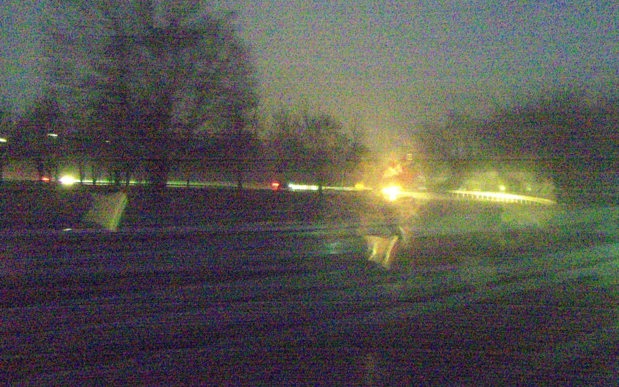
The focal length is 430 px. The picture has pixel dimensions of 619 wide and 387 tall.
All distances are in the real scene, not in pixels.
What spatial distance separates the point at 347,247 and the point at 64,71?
22.7 meters

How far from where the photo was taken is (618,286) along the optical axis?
590cm

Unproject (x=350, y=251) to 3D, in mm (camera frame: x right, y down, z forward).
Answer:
(282, 380, 2972)

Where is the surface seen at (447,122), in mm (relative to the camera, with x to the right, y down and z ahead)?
(21568, -10620, 67053)

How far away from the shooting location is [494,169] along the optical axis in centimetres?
5611

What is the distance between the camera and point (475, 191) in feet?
172

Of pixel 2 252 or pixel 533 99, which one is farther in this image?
pixel 533 99

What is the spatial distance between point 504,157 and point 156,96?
4252cm

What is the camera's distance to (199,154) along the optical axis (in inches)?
1300

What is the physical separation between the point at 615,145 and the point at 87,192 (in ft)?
136

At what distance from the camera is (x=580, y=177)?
147ft

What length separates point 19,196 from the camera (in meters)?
36.9

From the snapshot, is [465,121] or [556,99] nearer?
[556,99]

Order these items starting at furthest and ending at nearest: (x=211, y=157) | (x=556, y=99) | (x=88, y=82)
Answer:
(x=556, y=99), (x=211, y=157), (x=88, y=82)

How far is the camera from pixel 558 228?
5323 mm

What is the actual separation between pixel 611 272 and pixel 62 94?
2213 centimetres

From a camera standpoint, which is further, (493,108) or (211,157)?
(493,108)

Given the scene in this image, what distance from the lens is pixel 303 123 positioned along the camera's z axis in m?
52.1

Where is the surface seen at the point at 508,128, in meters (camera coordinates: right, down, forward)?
(23.42, -7.34, 50.57)

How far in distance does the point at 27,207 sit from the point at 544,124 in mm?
43446

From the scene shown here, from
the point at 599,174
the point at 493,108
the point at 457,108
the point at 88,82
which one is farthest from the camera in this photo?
the point at 457,108

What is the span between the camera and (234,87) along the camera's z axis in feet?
78.7

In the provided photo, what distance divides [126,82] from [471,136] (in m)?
53.4
